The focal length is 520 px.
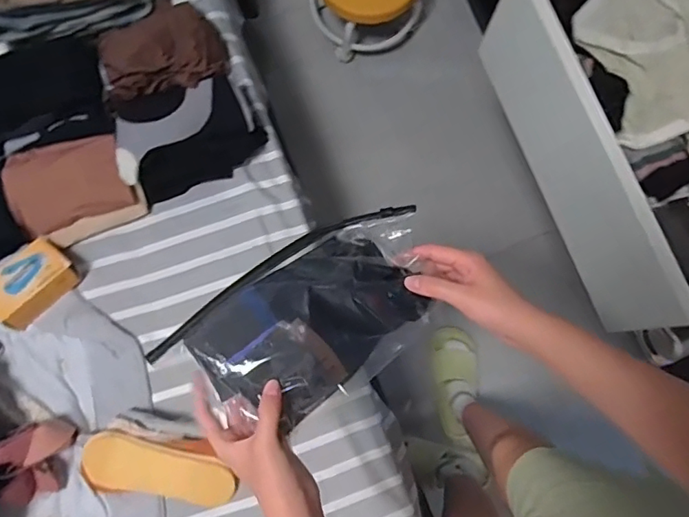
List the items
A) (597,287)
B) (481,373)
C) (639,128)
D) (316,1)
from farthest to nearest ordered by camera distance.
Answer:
(316,1), (481,373), (597,287), (639,128)

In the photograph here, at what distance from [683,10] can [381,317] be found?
0.577 metres

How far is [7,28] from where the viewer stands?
759 millimetres

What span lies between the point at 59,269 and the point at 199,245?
0.195 meters

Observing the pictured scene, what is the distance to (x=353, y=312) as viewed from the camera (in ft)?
1.450

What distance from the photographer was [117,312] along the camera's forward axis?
778 mm

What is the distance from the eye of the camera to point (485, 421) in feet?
3.185

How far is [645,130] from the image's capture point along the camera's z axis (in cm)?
65.1

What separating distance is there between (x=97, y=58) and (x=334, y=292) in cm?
62.6

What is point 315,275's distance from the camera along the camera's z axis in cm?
44.1

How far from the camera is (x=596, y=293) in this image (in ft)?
2.375

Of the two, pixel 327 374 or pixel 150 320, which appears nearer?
pixel 327 374

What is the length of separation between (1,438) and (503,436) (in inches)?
27.09

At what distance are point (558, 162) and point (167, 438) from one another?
654 millimetres

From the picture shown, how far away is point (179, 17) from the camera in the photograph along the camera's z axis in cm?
79.5

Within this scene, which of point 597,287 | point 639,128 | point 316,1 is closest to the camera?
point 639,128

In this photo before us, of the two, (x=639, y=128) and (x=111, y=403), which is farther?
(x=111, y=403)

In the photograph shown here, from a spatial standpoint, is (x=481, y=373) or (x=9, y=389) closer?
(x=9, y=389)

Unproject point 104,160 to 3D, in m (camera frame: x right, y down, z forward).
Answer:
(-0.344, -0.141, 0.746)

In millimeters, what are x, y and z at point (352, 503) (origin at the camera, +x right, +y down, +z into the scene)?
(11, 340, 720)

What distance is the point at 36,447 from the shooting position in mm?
664

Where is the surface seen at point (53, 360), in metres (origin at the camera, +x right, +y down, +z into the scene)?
(-0.426, 0.149, 0.760)

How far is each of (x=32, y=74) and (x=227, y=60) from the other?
0.298m
